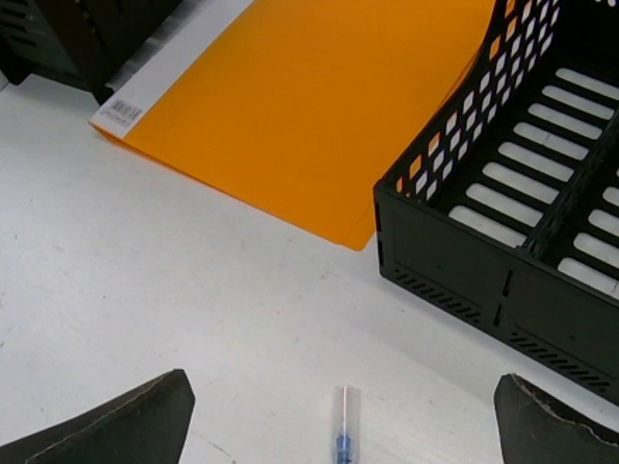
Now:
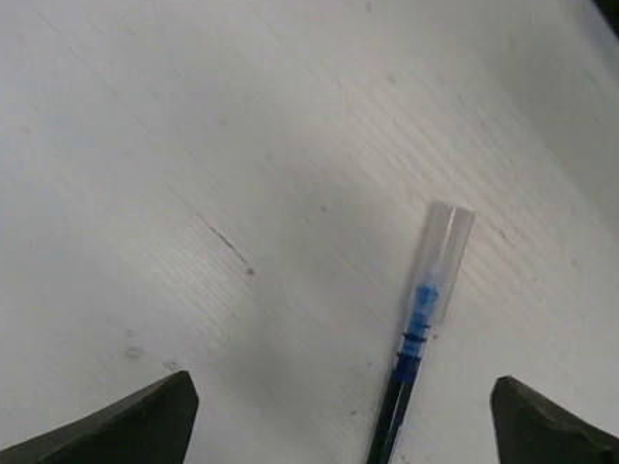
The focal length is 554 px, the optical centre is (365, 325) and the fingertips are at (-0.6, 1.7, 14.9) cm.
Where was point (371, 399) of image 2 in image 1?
out of view
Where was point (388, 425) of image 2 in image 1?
out of view
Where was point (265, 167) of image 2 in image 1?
[236, 400]
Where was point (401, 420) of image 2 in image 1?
out of view
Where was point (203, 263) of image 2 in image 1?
out of view
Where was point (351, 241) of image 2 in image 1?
[292, 427]
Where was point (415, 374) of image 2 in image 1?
out of view
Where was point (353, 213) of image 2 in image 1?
[290, 411]
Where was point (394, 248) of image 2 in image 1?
[318, 426]
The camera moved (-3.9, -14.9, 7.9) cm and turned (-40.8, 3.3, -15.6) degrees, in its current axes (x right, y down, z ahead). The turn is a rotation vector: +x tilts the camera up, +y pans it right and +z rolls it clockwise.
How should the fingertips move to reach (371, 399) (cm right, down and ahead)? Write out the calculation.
In image 1: out of view, so can't triangulate
Depth by eye ~ 21.5 cm
Right of the camera = (x - centre x) * depth / focal length = (371 - 365) * 21.5 / 554 = 0.2 cm
Down from the camera = (y - centre y) * depth / focal length = (399 - 325) * 21.5 / 554 = 2.9 cm
From the fingertips = (right, down, depth) - fingertips = (0.2, 2.9, 21.5) - (-0.6, 1.7, 14.9) = (0.8, 1.2, 6.6) cm
Between the fingers? no
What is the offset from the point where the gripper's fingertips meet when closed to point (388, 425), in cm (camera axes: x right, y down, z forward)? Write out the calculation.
In image 1: out of view, so can't triangulate
Depth by eye ~ 21.0 cm
Right of the camera = (x - centre x) * depth / focal length = (388 - 365) * 21.0 / 554 = 0.9 cm
Down from the camera = (y - centre y) * depth / focal length = (425 - 325) * 21.0 / 554 = 3.8 cm
From the fingertips = (right, down, depth) - fingertips = (0.9, 3.8, 21.0) - (-0.6, 1.7, 14.9) = (1.5, 2.1, 6.1) cm
Between the fingers? no
